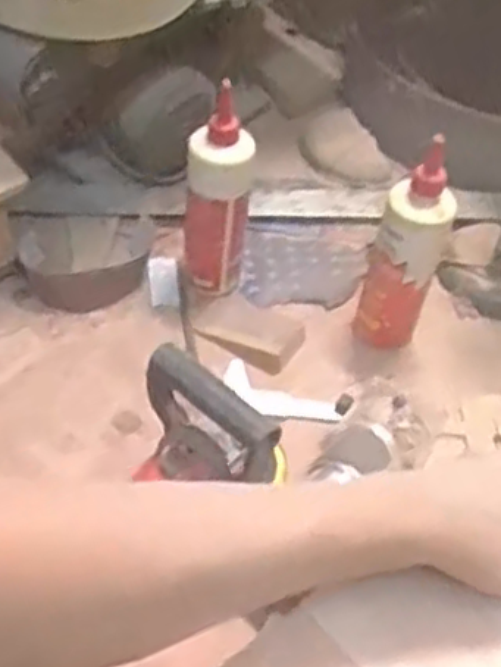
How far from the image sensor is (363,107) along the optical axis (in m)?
1.211

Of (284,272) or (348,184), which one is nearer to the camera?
(284,272)

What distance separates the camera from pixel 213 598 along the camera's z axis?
376 mm

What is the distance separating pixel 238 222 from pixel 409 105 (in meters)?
0.337

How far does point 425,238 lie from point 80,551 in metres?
0.629

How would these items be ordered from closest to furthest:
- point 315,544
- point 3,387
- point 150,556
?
point 150,556
point 315,544
point 3,387

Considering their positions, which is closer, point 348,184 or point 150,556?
point 150,556

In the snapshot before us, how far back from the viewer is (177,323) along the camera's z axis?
101.3cm

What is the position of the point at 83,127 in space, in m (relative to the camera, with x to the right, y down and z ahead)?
(-0.199, -0.242, 1.104)

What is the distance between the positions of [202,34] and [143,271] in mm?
342

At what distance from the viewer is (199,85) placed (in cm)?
106.4

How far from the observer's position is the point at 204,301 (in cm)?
103.2

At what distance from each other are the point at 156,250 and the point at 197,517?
709 millimetres

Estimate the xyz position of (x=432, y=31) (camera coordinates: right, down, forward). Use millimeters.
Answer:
(242, -402, 1291)

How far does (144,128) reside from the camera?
1.099 meters

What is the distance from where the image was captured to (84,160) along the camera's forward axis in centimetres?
113.2

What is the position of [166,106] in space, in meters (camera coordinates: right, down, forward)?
(-0.097, -0.259, 1.079)

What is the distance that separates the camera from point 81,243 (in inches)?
41.72

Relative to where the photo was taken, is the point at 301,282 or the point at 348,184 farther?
the point at 348,184

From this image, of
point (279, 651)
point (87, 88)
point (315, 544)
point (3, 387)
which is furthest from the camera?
point (87, 88)

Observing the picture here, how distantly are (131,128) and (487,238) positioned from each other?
17.20 inches

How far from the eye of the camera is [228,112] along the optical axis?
905 millimetres

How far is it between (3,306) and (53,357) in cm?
8.4
